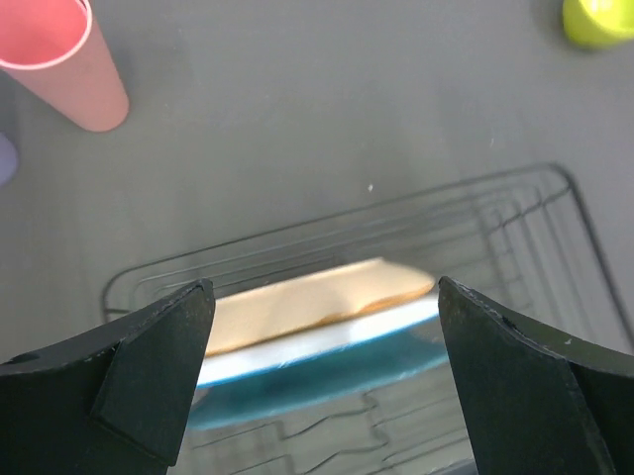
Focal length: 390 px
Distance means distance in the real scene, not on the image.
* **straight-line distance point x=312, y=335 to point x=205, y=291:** 2.8 in
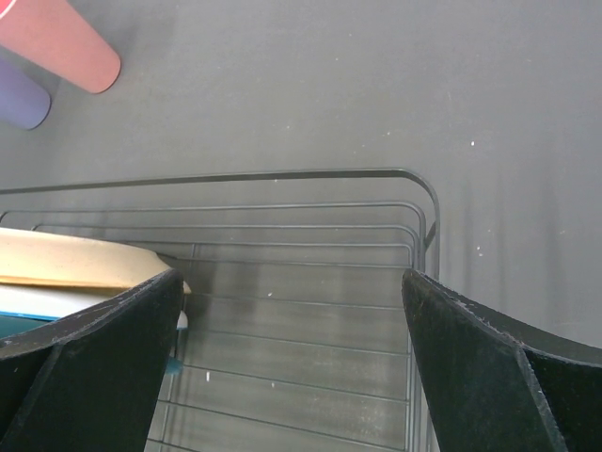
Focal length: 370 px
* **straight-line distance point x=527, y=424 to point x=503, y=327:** 1.0 in
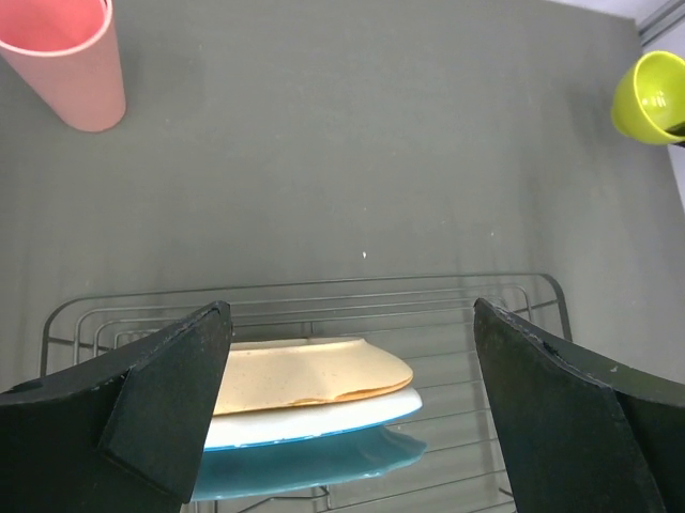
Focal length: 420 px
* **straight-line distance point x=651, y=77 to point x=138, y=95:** 23.4 in
